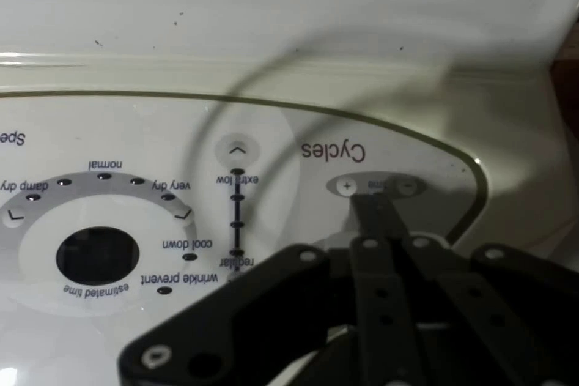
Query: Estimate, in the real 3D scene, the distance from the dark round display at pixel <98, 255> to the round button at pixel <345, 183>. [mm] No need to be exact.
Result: distance from the dark round display at pixel <98, 255> to the round button at pixel <345, 183> is roughly 115 millimetres
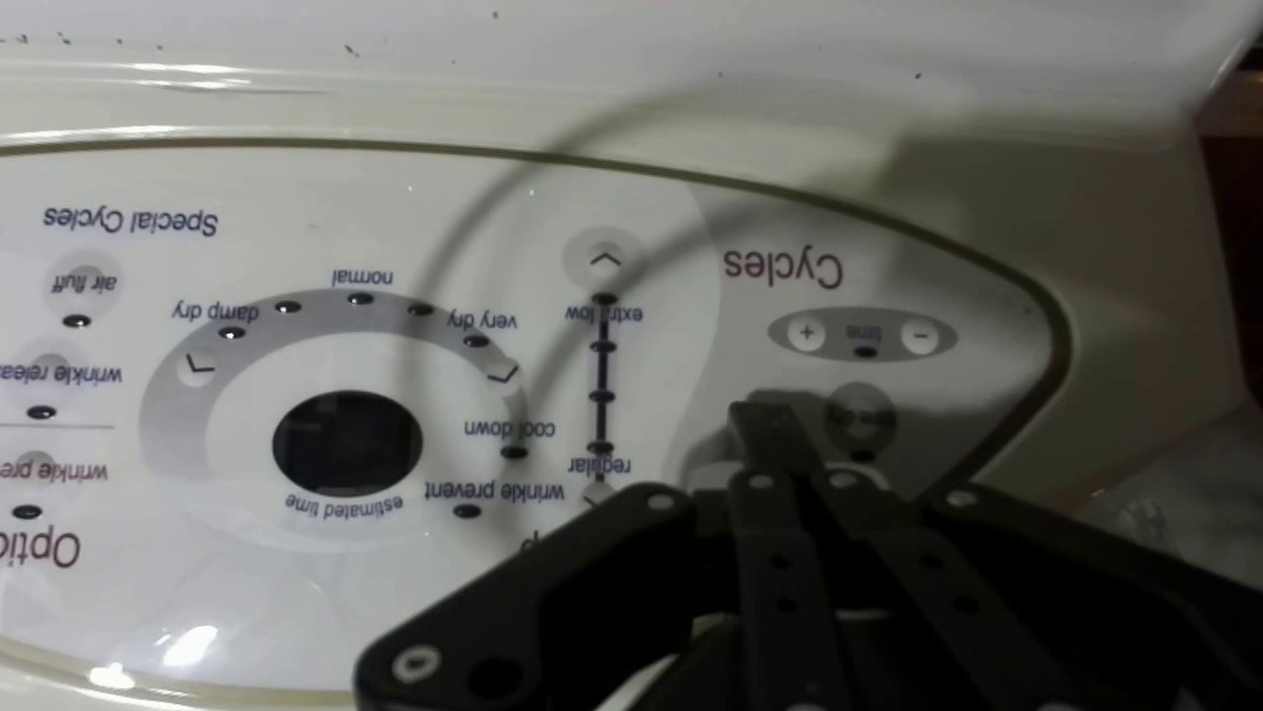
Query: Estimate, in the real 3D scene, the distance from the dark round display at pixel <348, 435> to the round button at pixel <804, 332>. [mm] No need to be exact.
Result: distance from the dark round display at pixel <348, 435> to the round button at pixel <804, 332> is roughly 114 millimetres
